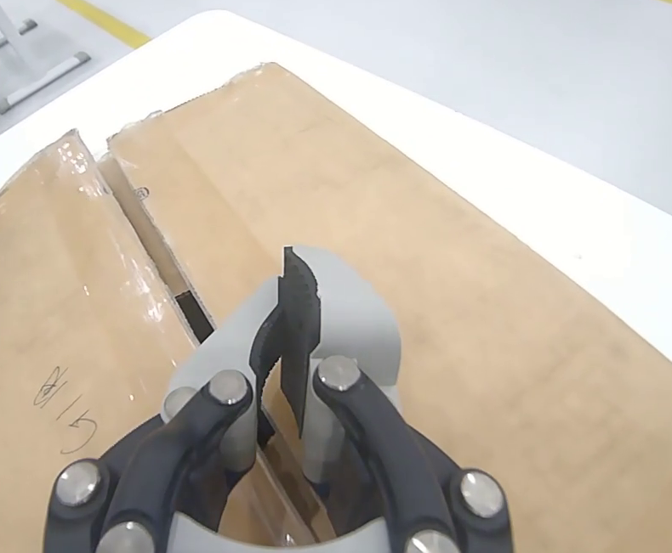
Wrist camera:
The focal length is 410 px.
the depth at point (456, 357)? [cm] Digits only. 14.4
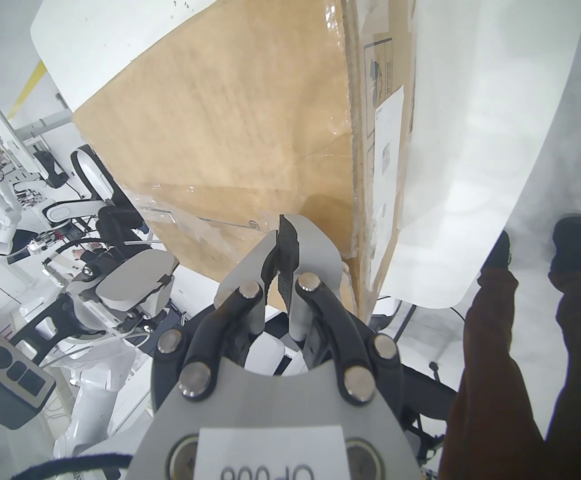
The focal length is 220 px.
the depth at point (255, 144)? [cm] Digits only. 11.4
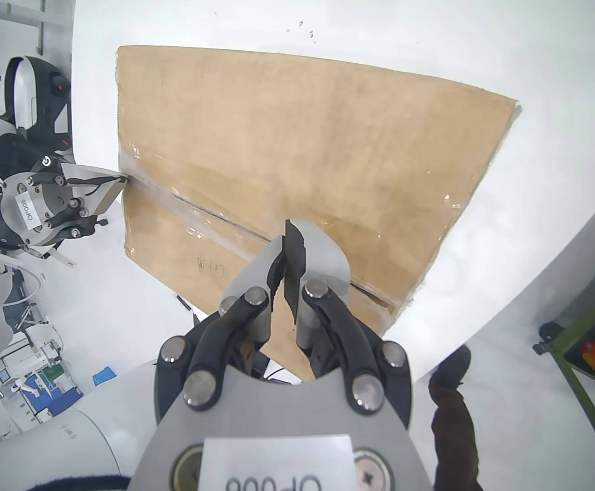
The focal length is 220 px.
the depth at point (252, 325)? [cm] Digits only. 7.8
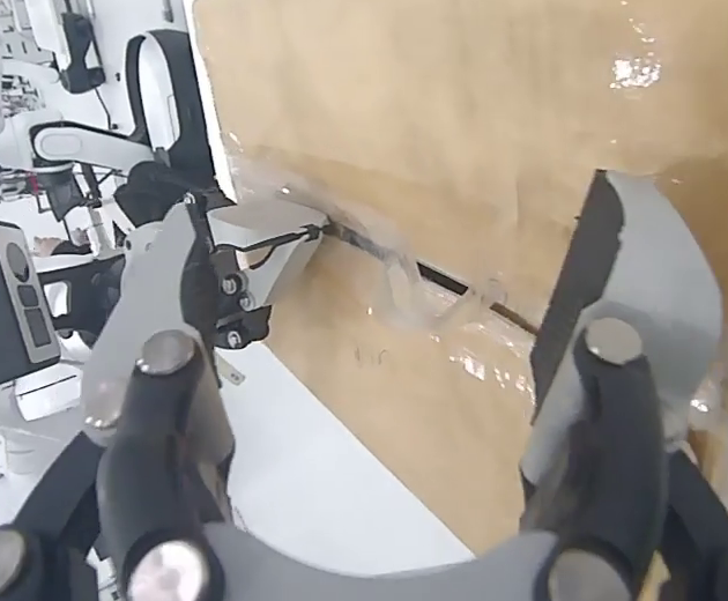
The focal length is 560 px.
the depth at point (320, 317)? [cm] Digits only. 29.9
